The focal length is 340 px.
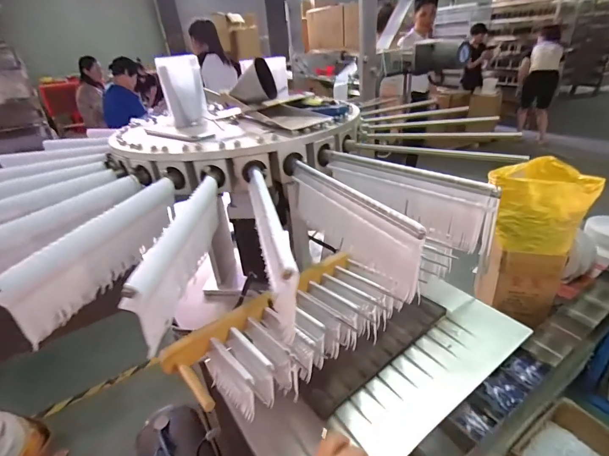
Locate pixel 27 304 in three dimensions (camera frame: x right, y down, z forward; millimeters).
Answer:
(-218, 61, 267)

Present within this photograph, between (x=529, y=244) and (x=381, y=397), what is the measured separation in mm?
1305

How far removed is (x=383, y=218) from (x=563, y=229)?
1493 millimetres

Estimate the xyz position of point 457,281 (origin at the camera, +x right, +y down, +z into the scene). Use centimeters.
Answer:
(96.9, 33.7, 214.5)

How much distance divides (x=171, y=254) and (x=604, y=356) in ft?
5.809

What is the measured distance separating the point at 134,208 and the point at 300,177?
0.192m

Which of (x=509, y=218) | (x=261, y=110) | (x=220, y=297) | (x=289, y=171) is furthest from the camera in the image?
(x=509, y=218)

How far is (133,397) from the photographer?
5.401 ft

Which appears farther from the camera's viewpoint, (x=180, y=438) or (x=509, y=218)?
(x=509, y=218)

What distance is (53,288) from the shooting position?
28.4cm

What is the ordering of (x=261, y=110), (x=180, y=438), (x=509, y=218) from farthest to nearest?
(x=509, y=218) > (x=180, y=438) > (x=261, y=110)

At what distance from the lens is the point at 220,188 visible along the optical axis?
426 millimetres

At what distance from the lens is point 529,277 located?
60.33 inches

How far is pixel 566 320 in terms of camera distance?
138.8 centimetres

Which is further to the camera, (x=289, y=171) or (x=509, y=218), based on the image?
(x=509, y=218)

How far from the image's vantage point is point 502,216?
60.03 inches

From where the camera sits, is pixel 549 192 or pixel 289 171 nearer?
pixel 289 171

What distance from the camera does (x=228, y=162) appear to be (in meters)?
0.429

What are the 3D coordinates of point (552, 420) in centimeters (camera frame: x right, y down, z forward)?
(97.5, 75.8, 133.5)

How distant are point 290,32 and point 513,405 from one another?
1.415 meters

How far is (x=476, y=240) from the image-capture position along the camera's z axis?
34.8 centimetres

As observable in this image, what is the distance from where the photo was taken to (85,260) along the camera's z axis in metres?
0.307

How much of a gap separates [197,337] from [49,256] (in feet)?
0.692
